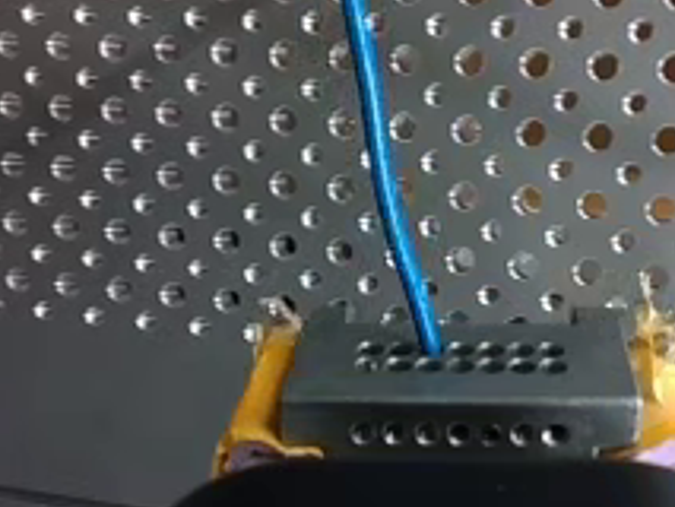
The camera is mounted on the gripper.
the spot at (242, 175) observed depth (millimetres): 316
depth reading for the spot at (353, 277) (millimetres): 306
the spot at (635, 128) distance to camera (millimetres): 269
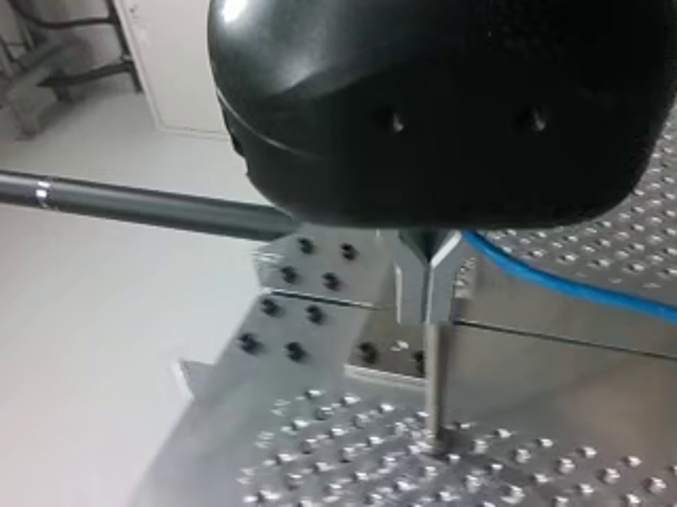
the slim upright post at (434, 389) observed depth (millimetres): 283
depth reading for the spot at (216, 286) (millimetres): 1485
the spot at (75, 91) distance to camera (millimetres): 2247
